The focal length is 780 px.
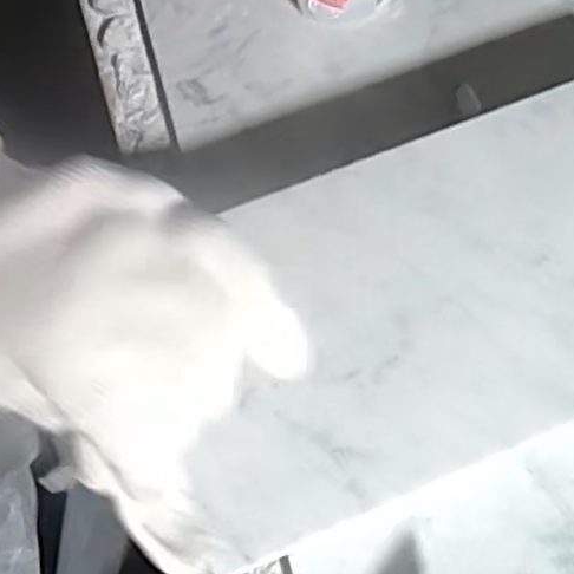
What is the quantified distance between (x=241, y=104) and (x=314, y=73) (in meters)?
0.045

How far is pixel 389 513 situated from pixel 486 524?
0.047 meters

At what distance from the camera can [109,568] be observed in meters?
0.420

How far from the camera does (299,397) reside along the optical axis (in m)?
0.336

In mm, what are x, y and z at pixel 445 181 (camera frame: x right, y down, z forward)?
(76, -50, 367)

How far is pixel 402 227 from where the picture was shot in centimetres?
36.0

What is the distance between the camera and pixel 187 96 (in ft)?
1.448

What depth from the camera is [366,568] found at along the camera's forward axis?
36.3 centimetres

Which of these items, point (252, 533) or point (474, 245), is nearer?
point (252, 533)

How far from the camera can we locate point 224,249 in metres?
0.274

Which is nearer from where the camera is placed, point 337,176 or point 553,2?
point 337,176

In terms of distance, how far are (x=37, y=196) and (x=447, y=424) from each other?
7.37 inches

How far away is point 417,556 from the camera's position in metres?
0.364

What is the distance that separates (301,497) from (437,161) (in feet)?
0.553

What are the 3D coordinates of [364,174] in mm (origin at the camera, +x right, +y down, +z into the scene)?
(37, -53, 371)

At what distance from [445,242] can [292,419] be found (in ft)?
0.353

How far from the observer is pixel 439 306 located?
347mm

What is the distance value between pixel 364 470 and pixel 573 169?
17.5 centimetres

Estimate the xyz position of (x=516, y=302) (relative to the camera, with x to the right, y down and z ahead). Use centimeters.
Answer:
(10.4, 0.7, 34.7)

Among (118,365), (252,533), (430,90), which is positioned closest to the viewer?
(118,365)

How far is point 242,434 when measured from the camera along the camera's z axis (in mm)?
331

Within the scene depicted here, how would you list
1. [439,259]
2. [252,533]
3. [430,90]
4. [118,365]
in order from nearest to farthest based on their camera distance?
[118,365] < [252,533] < [439,259] < [430,90]

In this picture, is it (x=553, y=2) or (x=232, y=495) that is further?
(x=553, y=2)
